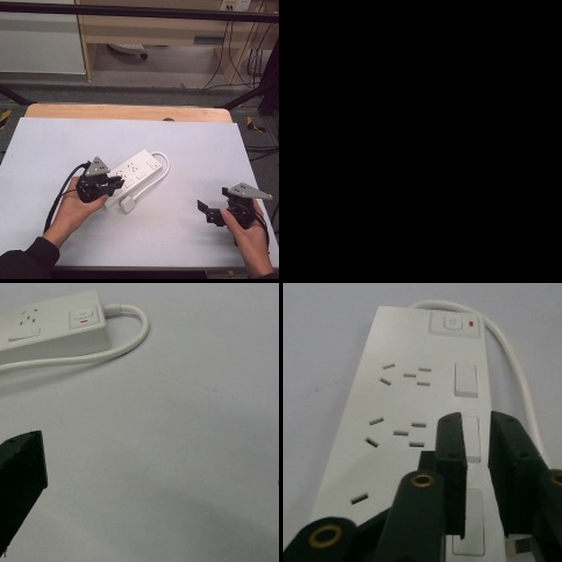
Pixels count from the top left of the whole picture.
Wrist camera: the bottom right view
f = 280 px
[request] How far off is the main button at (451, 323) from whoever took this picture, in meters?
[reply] About 0.208 m.
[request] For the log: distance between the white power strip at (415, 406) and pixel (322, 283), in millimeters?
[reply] approx 204 mm
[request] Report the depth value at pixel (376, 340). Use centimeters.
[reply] 19.8 cm.
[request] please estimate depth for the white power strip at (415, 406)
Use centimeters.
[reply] About 16.3 cm.
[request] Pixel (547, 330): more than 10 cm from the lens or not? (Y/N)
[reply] Y
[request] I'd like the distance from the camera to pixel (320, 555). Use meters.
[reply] The depth is 0.055 m.
